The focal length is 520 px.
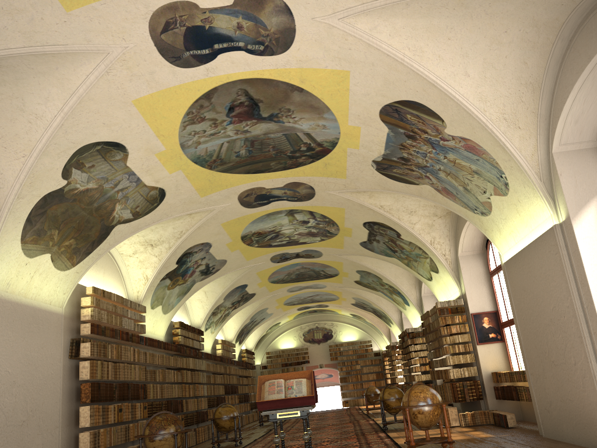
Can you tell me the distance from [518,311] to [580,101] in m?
5.20

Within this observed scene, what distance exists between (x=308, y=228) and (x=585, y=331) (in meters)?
11.9

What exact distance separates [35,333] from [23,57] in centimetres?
646

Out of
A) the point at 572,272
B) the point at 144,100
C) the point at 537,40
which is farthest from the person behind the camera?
the point at 144,100

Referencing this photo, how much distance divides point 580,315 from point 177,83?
28.0ft

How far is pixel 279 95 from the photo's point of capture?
10.8m

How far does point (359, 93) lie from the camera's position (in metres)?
10.4

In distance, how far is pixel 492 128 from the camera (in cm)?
960

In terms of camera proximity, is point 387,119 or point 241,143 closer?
point 387,119

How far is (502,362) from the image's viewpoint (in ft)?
52.6

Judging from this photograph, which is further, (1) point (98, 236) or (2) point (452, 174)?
(1) point (98, 236)

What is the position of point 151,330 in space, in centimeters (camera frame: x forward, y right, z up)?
(1928, -547, -358)

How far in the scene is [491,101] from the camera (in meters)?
9.42

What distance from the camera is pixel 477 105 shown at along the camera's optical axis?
9.46 metres

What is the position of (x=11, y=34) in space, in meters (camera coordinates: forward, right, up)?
(7.50, -4.16, 2.89)

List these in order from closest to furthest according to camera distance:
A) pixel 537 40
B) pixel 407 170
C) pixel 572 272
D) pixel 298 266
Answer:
pixel 537 40 → pixel 572 272 → pixel 407 170 → pixel 298 266

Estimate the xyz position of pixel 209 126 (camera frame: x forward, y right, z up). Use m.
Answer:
(11.65, -2.00, 2.42)

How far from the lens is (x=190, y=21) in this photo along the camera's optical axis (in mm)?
8466

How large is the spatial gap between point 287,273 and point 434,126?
1723 centimetres

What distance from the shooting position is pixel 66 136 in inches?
389

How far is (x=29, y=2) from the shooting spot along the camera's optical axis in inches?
283

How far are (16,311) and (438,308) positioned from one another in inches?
478
